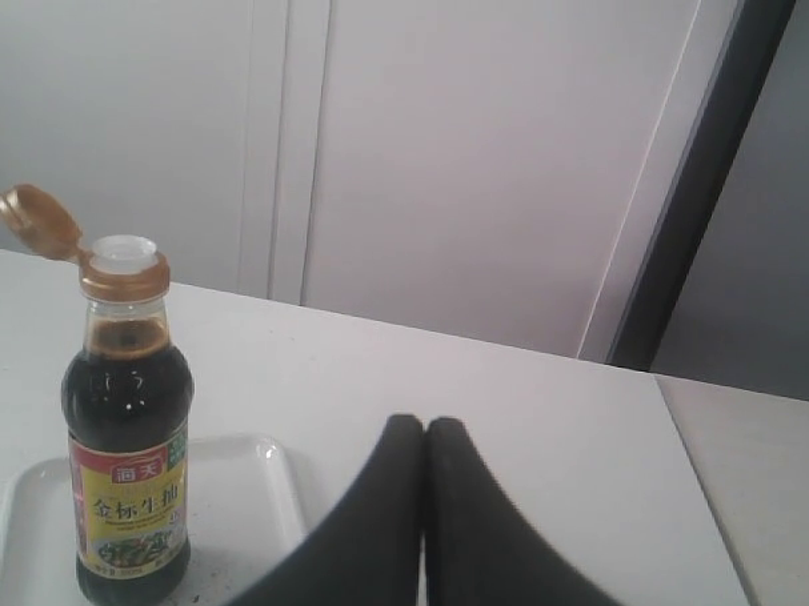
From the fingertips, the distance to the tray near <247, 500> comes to 16.9 inches.
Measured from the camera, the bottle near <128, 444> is 13.9 inches away.
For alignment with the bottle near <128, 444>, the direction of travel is left.
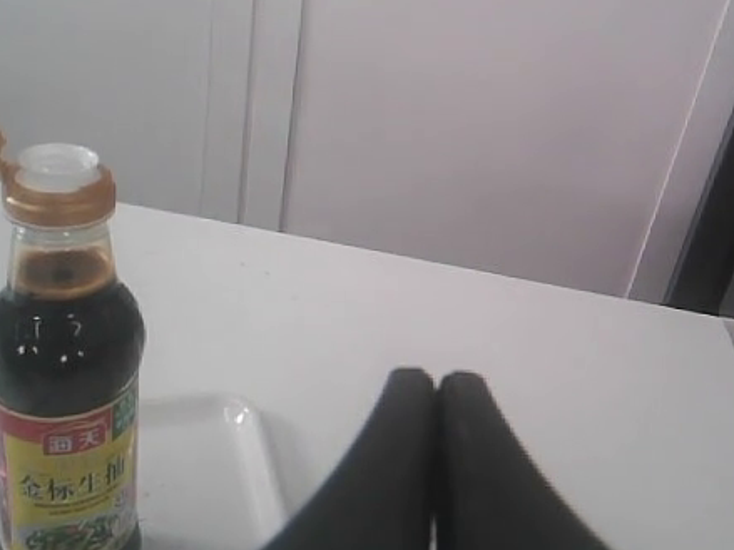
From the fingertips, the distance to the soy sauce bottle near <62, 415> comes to 11.4 inches.
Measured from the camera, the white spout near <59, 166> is 13.1 inches away.
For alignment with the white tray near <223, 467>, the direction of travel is left.
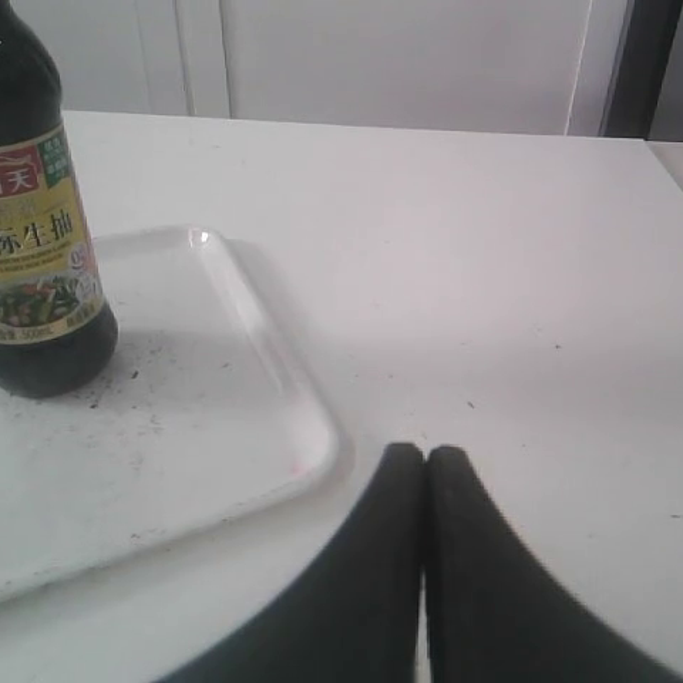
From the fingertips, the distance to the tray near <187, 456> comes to 9.9 inches.
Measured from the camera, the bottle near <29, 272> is 12.8 inches away.
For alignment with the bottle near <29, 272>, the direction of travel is left.
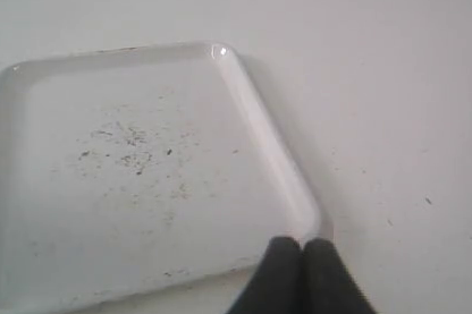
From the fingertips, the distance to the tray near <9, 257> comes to 10.2 inches.
